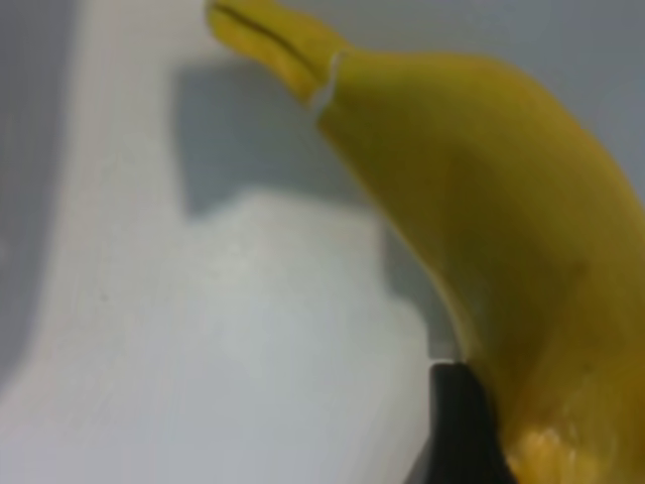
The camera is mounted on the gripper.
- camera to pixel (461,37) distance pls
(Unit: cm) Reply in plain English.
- Maybe 13.0 cm.
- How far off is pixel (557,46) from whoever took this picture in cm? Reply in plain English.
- Depth: 13.3 cm.
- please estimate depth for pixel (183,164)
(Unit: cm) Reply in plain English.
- Approximately 13.3 cm.
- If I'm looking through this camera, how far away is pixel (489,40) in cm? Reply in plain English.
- It's about 13.1 cm away.
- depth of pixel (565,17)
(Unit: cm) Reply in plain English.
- It's about 13.1 cm away.
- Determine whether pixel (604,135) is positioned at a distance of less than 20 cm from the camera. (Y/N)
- Y
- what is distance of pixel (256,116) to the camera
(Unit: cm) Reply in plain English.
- Around 13.1 cm.
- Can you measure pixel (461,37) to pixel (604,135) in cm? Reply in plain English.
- I'd say 4.8 cm.
